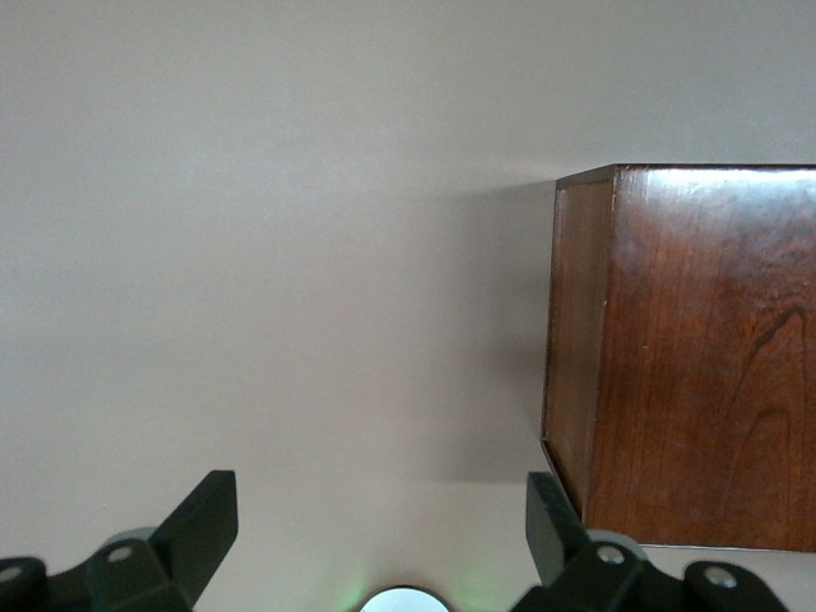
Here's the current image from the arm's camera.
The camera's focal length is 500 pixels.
**Question:** gripper to the box at [689, 357] move?? left right up down fwd back
Give it in cm. No need to be exact.
**Answer:** right: 25cm; up: 0cm; forward: 26cm

